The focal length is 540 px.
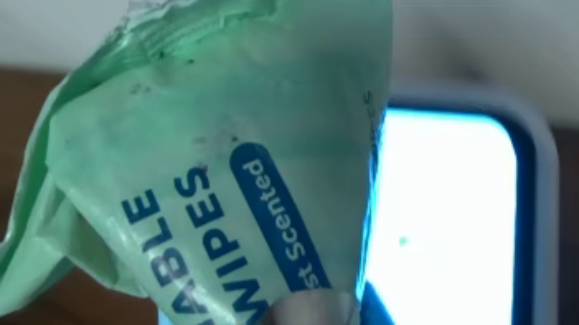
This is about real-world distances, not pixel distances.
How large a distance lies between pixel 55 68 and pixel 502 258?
27.6 centimetres

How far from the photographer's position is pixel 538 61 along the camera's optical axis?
0.782 feet

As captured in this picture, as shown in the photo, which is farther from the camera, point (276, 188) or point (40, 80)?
point (40, 80)

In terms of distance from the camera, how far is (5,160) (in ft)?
0.970

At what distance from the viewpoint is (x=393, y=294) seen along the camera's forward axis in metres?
0.166

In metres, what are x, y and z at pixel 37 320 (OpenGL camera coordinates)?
(-0.116, -0.072, -0.247)

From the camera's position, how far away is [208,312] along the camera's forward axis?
6.7cm

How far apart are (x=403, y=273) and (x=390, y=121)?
0.162 feet

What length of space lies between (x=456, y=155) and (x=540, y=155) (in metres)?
0.026

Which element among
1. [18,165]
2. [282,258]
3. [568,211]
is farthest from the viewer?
[18,165]

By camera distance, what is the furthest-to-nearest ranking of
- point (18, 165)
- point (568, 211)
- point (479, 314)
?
point (18, 165) → point (568, 211) → point (479, 314)

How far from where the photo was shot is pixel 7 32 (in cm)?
30.2

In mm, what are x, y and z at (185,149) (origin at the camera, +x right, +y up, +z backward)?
(-14, 2, -71)

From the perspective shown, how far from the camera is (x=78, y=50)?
0.303m

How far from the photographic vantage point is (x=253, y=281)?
67 millimetres

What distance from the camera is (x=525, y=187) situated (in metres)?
0.166

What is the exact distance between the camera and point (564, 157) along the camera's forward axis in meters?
0.264

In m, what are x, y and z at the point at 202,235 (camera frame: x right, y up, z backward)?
(-0.011, -0.009, -0.069)

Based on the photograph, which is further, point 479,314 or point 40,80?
point 40,80

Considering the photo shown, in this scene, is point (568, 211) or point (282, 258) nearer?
point (282, 258)

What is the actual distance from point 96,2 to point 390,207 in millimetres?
185
